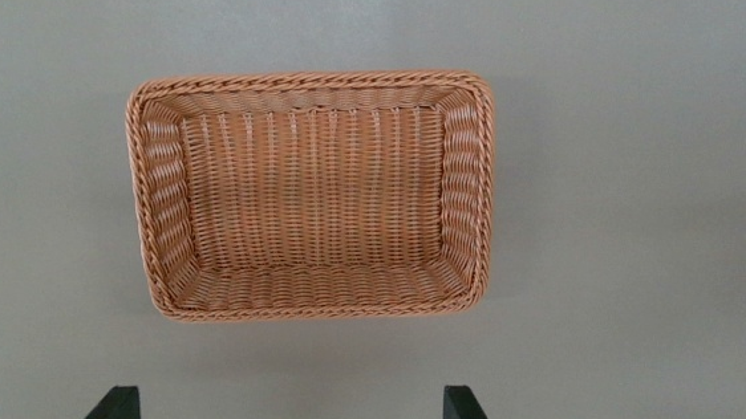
> How far does the TCP still need to travel forward to reach the level of the brown basket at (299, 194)? Use centimeters. Roughly is fine. Return JSON.
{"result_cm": 39}
> wrist view, how much up or down to line the jaws with the brown basket? Use centimeters. Roughly is fine. Return JSON. Positive means down.
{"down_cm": -4}
